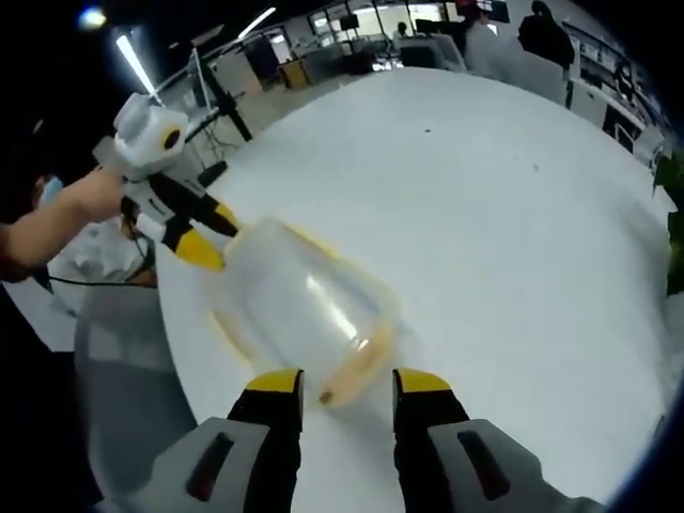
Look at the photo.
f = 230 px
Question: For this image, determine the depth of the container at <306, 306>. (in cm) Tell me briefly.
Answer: In this image, the depth of the container at <306, 306> is roughly 24.4 cm.

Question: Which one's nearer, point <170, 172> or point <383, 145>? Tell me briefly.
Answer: Comparing point <170, 172> and point <383, 145>, the smaller distance from the camera belongs to point <170, 172>.

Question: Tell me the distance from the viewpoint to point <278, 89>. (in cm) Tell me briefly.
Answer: The range from the camera to point <278, 89> is 424.4 cm.

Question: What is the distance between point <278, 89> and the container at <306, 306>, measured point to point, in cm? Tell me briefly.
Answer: The estimated distance from the container at <306, 306> to point <278, 89> is 615.8 cm.

